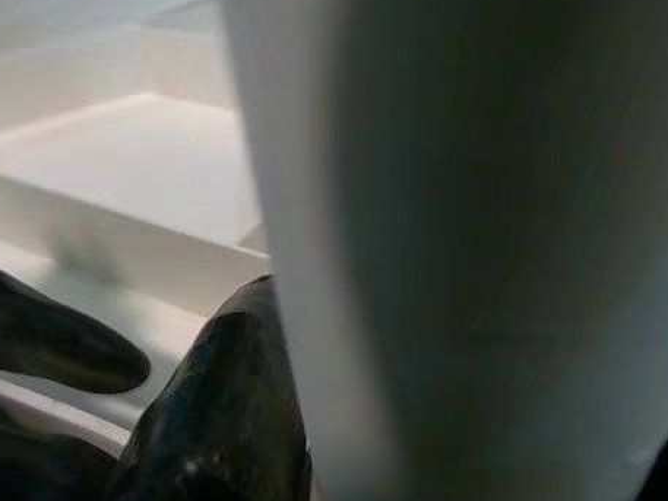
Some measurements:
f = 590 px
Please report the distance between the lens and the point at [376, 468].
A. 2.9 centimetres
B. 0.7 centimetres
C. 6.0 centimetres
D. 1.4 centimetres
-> C.
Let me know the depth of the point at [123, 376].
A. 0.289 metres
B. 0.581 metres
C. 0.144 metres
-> C.
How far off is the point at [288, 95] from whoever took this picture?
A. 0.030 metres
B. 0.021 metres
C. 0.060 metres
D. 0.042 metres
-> C.
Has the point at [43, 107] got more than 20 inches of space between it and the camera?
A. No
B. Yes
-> A.
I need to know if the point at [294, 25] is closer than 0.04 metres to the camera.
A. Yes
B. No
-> B.
